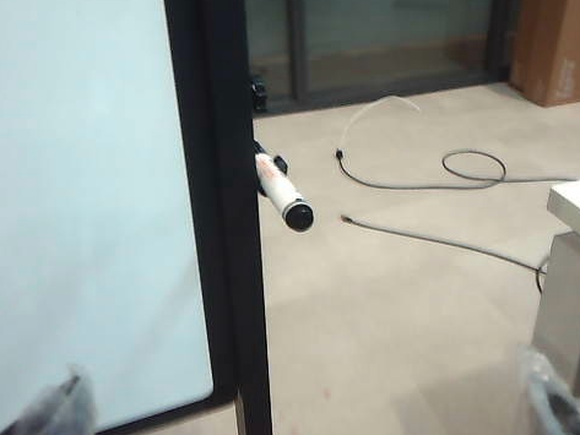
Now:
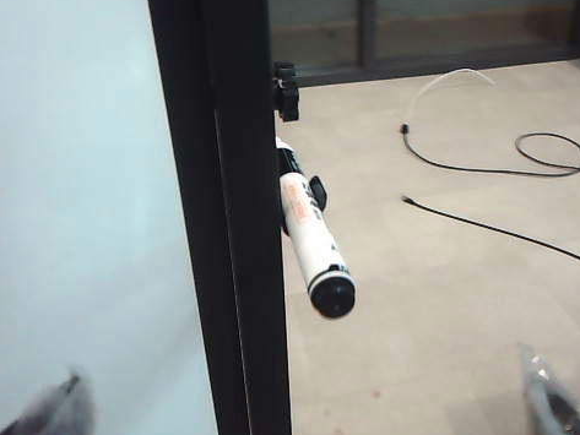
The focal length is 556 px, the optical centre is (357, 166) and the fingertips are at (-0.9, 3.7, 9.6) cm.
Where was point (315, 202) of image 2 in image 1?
[279, 169]
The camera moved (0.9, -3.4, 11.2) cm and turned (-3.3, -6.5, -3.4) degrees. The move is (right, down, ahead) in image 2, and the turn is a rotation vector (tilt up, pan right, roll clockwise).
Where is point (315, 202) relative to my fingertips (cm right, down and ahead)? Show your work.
In image 1: (279, 169)
Lens distortion: small
Without the rotation = (279, 169) rotated by (3.3, 6.5, 3.4) degrees = (343, 134)
Disparity in y = 134 - 202 = -68 px
Pixels from centre = 134 - 166 = -32 px
Depth = (focal length × move down - pixels from centre × move ahead) / disparity = (556 × (-3.4) - (-32) × 11.2) / (-68) = (-1890.4 - (-358.4)) / (-68) = -1532 / (-68) = 22.5 cm
Right of the camera = (x - centre x) × depth / focal length = (315 - 357) × 22.5 / 556 = -1.7 cm
Down from the camera = (y - centre y) × depth / focal length = (202 - 166) × 22.5 / 556 = 1.5 cm
Offset = (right, down, depth) - fingertips = (-1.7, 1.5, 22.5) - (-0.9, 3.7, 9.6) = (-0.8, -2.2, 12.9) cm
If I closed now, would that point be between the fingertips? no
